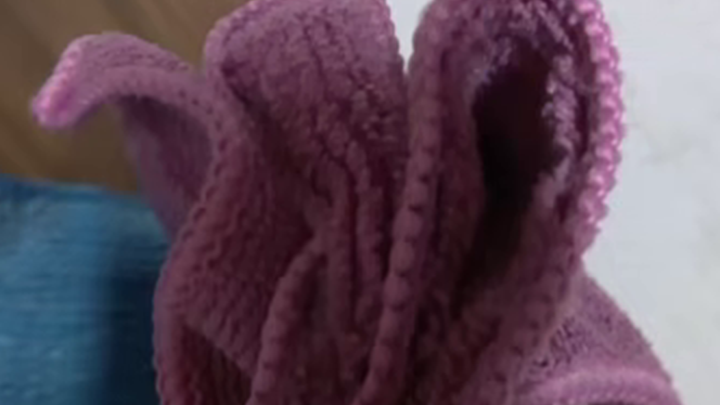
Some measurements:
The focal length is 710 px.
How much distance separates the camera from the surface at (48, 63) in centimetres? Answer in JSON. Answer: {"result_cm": 23.6}
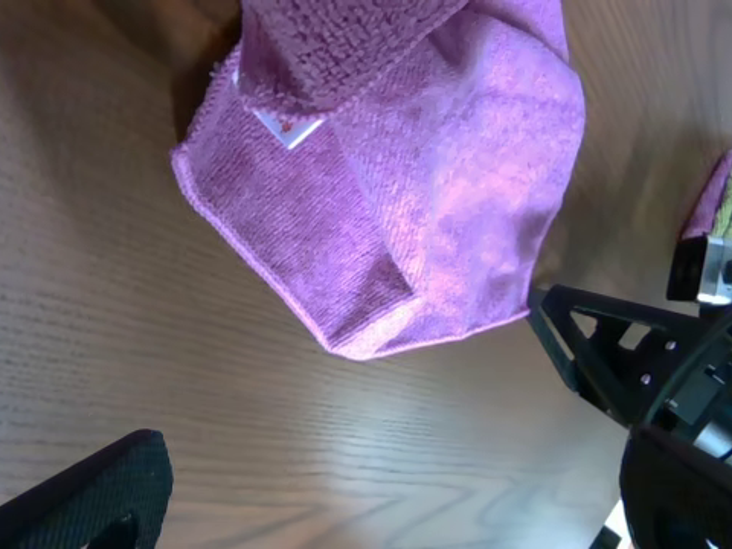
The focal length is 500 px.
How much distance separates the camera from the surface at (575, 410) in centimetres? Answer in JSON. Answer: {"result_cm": 52.9}
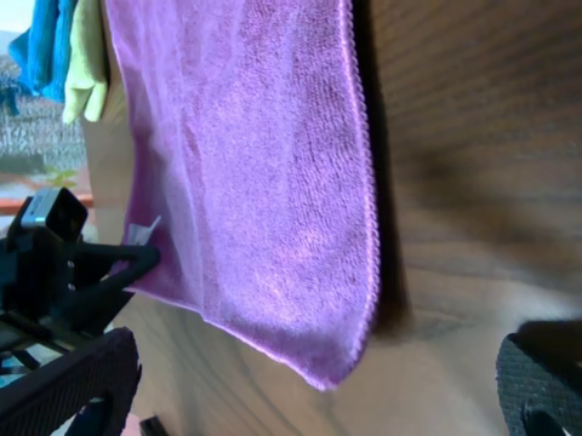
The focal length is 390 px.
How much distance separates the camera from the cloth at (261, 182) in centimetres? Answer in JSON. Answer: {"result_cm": 17.9}
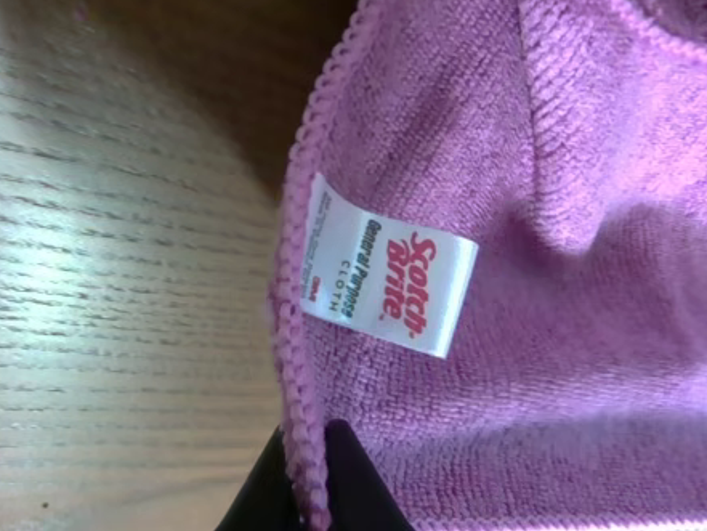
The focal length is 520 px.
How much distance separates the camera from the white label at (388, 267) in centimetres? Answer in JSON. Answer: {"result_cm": 10.7}
